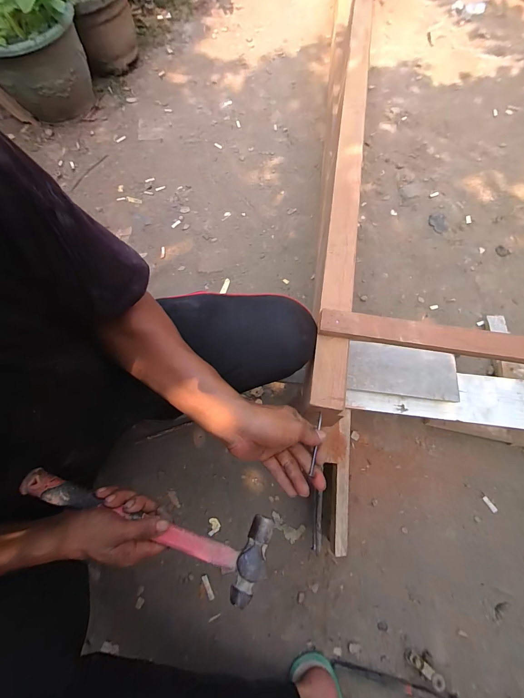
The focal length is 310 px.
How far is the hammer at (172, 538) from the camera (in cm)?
37.6
